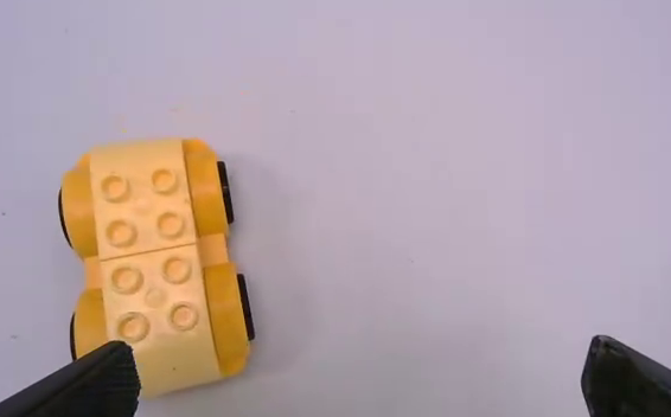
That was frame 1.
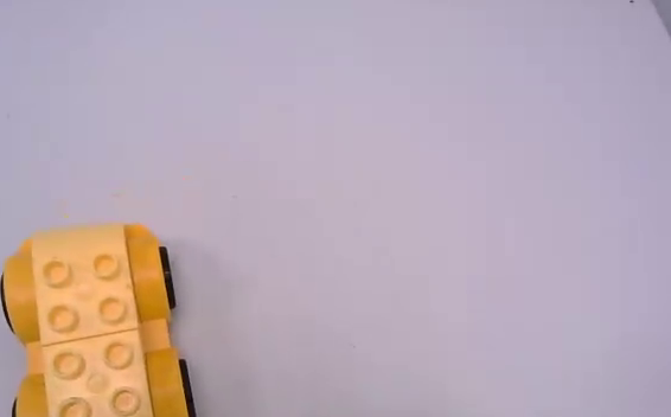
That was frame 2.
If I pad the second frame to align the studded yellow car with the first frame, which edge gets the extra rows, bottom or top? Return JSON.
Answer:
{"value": "bottom"}
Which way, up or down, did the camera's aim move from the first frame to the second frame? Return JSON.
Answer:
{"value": "up"}
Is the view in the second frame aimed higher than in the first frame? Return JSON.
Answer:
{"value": "yes"}
